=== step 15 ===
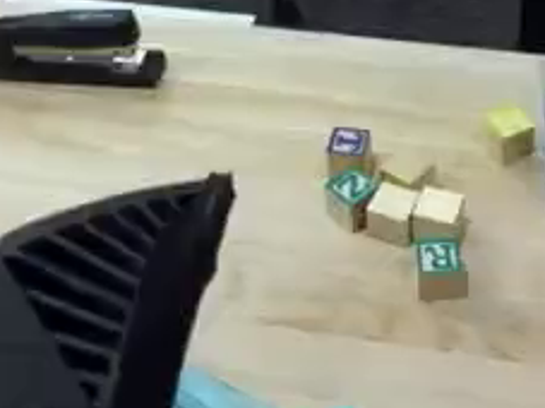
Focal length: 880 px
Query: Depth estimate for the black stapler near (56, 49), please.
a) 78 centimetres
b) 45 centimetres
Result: a)
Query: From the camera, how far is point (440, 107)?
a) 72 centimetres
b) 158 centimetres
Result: a)
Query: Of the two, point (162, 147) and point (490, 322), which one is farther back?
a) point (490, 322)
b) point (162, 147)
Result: b)
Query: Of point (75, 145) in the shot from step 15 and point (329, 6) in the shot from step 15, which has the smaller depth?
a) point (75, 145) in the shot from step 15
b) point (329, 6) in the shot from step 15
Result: a)
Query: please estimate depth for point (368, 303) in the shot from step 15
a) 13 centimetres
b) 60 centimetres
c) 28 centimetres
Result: b)
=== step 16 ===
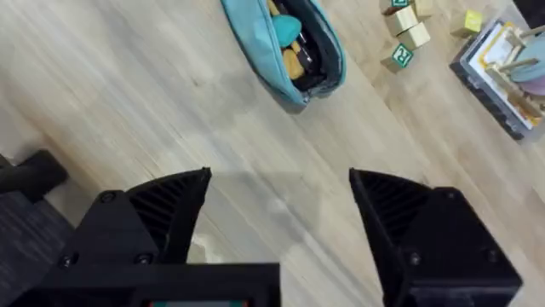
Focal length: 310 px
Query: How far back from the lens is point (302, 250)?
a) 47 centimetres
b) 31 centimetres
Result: a)
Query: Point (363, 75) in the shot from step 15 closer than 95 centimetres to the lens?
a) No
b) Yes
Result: b)
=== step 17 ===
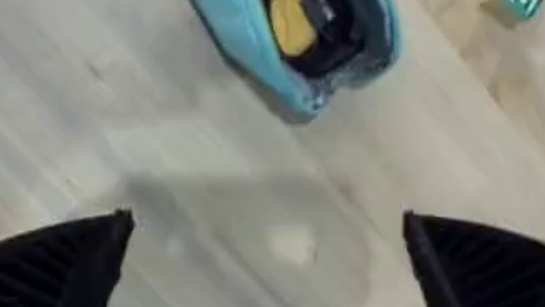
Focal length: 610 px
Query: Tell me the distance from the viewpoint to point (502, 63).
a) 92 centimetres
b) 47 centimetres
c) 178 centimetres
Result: b)
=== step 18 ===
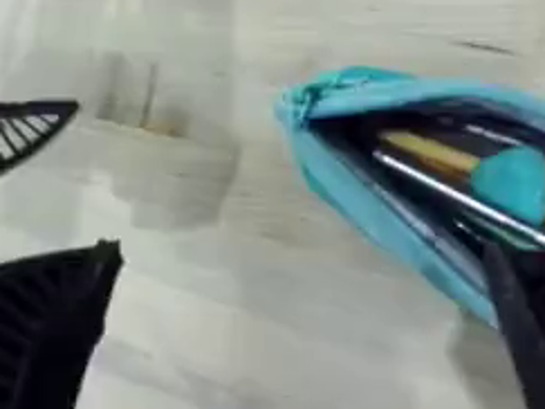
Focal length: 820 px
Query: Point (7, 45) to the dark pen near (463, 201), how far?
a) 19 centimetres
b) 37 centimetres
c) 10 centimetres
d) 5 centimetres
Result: b)
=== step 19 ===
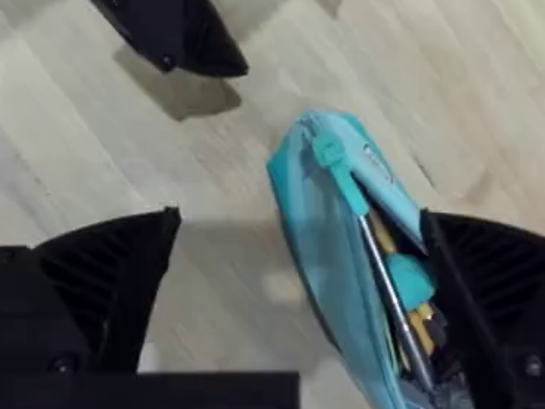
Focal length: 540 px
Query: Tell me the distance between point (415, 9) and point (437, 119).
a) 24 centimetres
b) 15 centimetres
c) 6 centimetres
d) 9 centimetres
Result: d)
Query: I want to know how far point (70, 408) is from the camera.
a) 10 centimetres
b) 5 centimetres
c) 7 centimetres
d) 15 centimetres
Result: a)
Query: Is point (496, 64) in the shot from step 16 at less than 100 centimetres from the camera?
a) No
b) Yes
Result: b)
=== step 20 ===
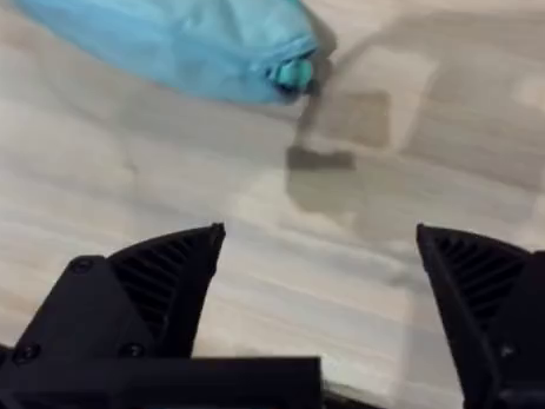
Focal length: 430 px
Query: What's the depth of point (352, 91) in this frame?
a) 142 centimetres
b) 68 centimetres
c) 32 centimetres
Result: c)
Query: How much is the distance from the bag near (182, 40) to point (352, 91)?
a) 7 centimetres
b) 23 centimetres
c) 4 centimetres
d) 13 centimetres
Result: d)
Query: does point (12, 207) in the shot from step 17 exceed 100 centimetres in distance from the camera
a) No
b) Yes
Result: a)
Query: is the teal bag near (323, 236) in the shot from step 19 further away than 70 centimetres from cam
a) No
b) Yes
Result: a)
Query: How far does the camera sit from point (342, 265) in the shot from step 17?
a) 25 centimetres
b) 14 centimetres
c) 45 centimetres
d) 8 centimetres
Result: c)
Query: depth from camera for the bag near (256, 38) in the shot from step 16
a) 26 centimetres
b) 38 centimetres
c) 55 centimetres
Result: b)
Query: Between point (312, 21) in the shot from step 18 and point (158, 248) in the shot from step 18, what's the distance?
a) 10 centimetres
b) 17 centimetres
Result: b)
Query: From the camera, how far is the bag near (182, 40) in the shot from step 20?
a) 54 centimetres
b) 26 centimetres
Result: b)
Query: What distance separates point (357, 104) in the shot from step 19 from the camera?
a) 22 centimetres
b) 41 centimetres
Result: b)
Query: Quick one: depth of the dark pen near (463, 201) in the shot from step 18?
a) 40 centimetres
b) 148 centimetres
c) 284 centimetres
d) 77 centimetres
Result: a)
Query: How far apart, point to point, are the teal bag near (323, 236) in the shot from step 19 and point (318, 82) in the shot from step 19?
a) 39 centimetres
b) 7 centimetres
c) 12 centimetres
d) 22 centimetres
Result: c)
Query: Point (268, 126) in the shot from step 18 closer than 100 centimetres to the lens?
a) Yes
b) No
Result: a)
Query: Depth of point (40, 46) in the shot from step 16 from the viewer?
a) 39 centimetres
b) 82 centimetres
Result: a)
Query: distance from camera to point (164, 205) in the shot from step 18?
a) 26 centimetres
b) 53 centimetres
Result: b)
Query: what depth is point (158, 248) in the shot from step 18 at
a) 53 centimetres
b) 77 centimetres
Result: a)
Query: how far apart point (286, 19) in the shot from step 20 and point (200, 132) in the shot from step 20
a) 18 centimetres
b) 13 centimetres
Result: b)
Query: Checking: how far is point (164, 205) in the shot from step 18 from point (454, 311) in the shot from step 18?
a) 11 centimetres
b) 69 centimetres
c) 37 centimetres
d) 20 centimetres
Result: d)
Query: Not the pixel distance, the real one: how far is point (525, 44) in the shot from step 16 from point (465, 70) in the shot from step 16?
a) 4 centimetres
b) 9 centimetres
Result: b)
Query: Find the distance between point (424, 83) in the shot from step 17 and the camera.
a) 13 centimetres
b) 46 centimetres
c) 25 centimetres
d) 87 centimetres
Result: b)
